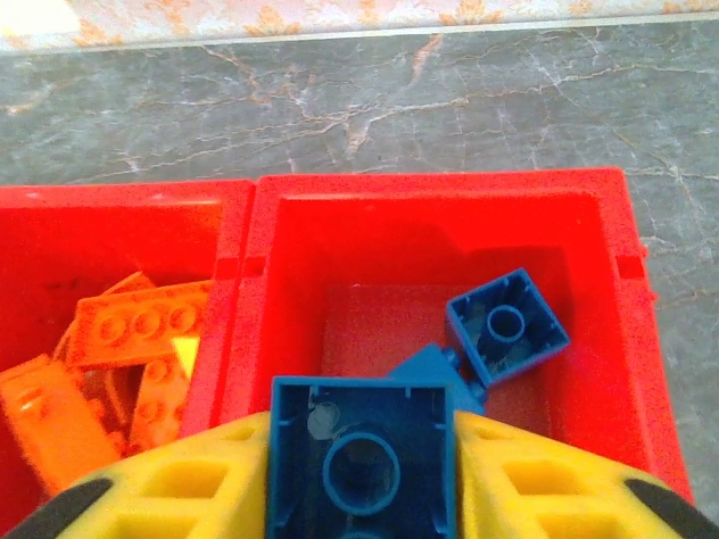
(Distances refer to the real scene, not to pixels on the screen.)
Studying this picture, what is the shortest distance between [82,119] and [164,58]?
0.07 meters

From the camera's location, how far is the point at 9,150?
0.29 metres

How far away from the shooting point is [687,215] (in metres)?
0.21

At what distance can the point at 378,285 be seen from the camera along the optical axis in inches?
8.40

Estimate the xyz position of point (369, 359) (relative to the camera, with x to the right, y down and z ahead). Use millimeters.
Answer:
(4, 41, 201)

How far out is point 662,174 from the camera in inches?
8.67

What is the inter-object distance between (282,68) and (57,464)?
0.24 metres

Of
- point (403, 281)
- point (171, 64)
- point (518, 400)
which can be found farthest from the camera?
point (171, 64)

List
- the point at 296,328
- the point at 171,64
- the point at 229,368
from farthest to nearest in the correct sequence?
1. the point at 171,64
2. the point at 296,328
3. the point at 229,368

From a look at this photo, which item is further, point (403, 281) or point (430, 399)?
point (403, 281)

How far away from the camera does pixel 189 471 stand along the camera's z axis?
0.07 metres

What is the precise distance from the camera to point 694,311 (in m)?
0.19

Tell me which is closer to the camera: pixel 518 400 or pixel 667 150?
pixel 518 400

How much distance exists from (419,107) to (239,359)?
19.1 cm

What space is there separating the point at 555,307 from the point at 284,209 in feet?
0.37

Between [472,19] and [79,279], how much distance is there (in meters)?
0.29

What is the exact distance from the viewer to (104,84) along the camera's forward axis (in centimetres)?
30.4

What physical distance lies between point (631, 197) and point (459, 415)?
0.19m

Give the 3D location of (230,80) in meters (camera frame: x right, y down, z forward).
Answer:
(-0.084, -0.124, 0.289)

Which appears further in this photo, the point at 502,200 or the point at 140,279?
the point at 140,279

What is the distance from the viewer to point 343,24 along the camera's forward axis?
31.1 centimetres

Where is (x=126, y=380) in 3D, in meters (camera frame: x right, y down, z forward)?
(-0.102, 0.049, 0.195)

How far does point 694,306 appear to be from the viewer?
0.19 meters
